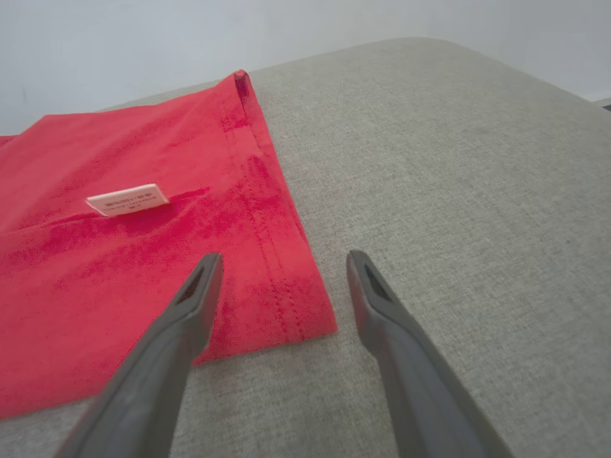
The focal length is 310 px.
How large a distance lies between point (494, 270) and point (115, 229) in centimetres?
16.3

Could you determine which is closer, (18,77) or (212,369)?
(212,369)

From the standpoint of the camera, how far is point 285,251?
0.406 feet

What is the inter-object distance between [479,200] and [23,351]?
20.0cm

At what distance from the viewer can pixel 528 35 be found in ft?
1.816

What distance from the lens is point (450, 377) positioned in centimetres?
6.4

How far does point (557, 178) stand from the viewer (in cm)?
15.9

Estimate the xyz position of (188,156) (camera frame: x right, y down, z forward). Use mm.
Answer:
(-70, -43, 184)

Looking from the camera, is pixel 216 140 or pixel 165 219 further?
pixel 216 140

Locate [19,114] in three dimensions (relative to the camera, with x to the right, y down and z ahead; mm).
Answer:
(-401, -161, 408)

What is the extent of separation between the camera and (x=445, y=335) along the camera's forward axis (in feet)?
0.356

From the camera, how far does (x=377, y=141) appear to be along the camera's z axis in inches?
7.43

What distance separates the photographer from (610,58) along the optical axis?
0.647m

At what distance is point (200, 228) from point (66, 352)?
0.217 ft

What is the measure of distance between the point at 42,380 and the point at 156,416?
0.246ft

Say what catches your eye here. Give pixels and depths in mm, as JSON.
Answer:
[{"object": "white care label", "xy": [128, 198], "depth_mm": 136}]

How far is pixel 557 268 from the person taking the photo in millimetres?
124
